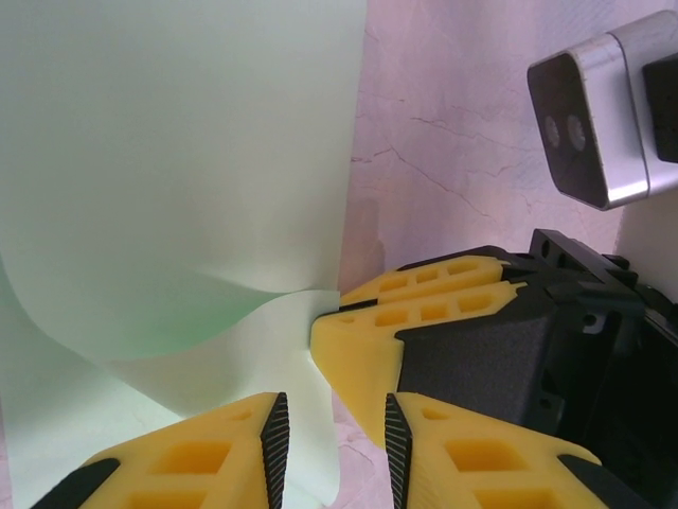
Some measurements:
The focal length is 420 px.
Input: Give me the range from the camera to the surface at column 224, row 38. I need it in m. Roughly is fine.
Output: 0.10
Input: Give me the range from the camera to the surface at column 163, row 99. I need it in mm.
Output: 94
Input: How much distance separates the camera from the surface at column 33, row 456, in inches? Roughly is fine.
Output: 4
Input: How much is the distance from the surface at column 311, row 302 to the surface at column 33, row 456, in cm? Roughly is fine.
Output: 8
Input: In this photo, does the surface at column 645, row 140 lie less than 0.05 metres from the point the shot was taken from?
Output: No
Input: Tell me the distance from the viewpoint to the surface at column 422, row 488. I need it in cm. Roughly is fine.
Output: 6
